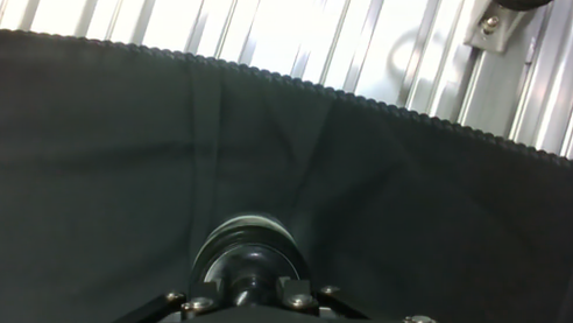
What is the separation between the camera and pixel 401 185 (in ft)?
1.253

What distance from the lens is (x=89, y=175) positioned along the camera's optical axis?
366 millimetres

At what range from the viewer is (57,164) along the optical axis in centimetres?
36.4

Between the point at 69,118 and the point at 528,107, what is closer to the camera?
the point at 69,118

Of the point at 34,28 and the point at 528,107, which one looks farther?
the point at 528,107

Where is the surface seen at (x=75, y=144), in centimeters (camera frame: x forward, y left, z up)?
(36.5, 14.9, 1.2)

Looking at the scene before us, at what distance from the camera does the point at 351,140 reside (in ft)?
1.243

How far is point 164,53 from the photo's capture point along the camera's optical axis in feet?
1.212

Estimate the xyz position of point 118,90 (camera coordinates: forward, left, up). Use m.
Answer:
(0.366, 0.119, 0.050)

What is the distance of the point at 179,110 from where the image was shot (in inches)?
14.52

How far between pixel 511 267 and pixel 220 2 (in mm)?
281

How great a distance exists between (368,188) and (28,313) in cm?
25.5

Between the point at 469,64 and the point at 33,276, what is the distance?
0.346 m

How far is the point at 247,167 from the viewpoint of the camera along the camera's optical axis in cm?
37.3

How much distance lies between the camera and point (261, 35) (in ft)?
1.240

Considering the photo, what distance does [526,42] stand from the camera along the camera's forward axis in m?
0.391

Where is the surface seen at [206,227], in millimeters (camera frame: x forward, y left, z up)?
(372, 57, -47)

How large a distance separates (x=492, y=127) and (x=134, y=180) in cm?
25.9

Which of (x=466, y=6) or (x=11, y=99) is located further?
(x=466, y=6)

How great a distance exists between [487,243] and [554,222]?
5.1 cm

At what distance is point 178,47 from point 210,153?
0.080 meters
